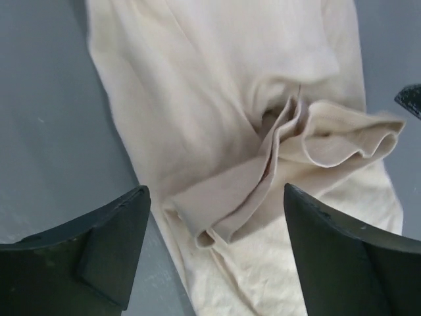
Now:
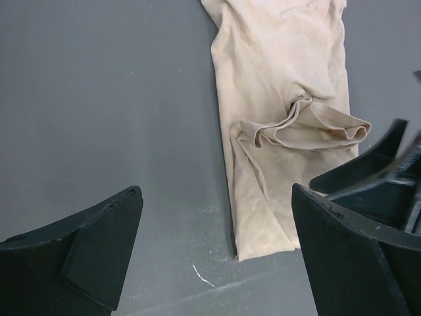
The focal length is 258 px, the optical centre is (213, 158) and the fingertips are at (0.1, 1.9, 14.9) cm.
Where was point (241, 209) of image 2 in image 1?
out of view
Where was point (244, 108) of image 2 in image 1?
[178, 155]
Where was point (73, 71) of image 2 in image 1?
out of view
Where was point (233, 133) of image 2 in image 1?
[168, 209]
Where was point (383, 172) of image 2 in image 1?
out of view
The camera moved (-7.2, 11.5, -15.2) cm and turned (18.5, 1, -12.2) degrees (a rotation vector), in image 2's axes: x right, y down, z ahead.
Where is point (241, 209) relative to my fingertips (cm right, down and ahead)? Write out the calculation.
In image 1: out of view, so can't triangulate
Depth ~ 29.3 cm
Right of the camera = (x - centre x) * depth / focal length = (241 - 213) * 29.3 / 258 = 3.2 cm
Down from the camera = (y - centre y) * depth / focal length = (209 - 158) * 29.3 / 258 = 5.8 cm
From the fingertips = (right, down, depth) - fingertips = (3.2, 5.8, 29.3) - (0.1, 1.9, 14.9) = (3.1, 3.9, 14.4) cm
Between the fingers? no
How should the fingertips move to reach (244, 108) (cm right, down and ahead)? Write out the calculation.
In image 1: (178, 155)
Lens distortion: small
Corrected for the turn = (178, 155) rotated by (-18.5, -1, 12.2) degrees = (164, 232)
Disparity in y = 232 - 108 = 124 px
Pixels from centre = 232 - 158 = 74 px
Depth = (focal length * move down - pixels from centre * move ahead) / disparity = (258 * 11.5 - 74 * (-15.2)) / 124 = (2967 - (-1124.8)) / 124 = 4091.8 / 124 = 33.0 cm
Right of the camera = (x - centre x) * depth / focal length = (244 - 213) * 33.0 / 258 = 4.0 cm
Down from the camera = (y - centre y) * depth / focal length = (108 - 158) * 33.0 / 258 = -6.4 cm
From the fingertips = (right, down, depth) - fingertips = (4.0, -6.4, 33.0) - (0.1, 1.9, 14.9) = (3.9, -8.3, 18.1) cm
Between the fingers? no
